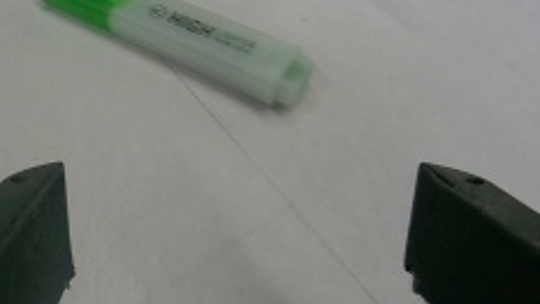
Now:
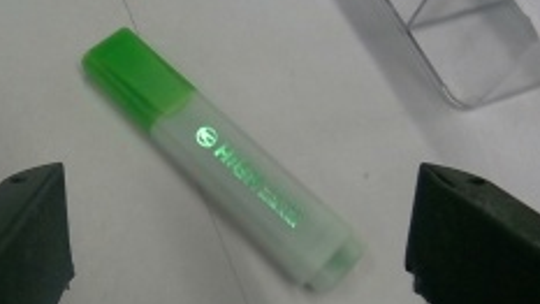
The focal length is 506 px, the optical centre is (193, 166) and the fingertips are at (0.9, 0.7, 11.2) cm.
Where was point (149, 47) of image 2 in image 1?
out of view
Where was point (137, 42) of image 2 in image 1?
out of view
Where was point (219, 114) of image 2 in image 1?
out of view
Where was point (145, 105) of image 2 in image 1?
[98, 3]
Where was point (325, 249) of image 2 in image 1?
[279, 64]
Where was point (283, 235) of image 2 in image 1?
[242, 63]
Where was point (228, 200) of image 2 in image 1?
[189, 54]
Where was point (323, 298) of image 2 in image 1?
[293, 113]
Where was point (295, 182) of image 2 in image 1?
[242, 25]
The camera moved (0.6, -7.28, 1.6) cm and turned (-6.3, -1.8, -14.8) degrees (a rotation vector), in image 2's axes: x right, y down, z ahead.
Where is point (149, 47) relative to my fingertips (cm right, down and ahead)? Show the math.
Same point in image 1: out of view, so can't triangulate
Estimated depth ≈ 18.8 cm
Right of the camera = (x − centre x) × depth ÷ focal length = (149 − 193) × 18.8 ÷ 506 = -1.6 cm
Down from the camera = (y − centre y) × depth ÷ focal length = (47 − 166) × 18.8 ÷ 506 = -4.4 cm
Offset = (right, down, depth) − fingertips = (-1.6, -4.4, 18.8) − (0.9, 0.7, 11.2) = (-2.5, -5.1, 7.6) cm
Would closing now pinch that exact spot? no
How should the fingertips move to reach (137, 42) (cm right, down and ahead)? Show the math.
Same point in image 1: out of view, so can't triangulate
Estimated depth ≈ 18.7 cm
Right of the camera = (x − centre x) × depth ÷ focal length = (137 − 193) × 18.7 ÷ 506 = -2.1 cm
Down from the camera = (y − centre y) × depth ÷ focal length = (42 − 166) × 18.7 ÷ 506 = -4.6 cm
Offset = (right, down, depth) − fingertips = (-2.1, -4.6, 18.7) − (0.9, 0.7, 11.2) = (-3.0, -5.3, 7.5) cm
Would closing now pinch that exact spot? no
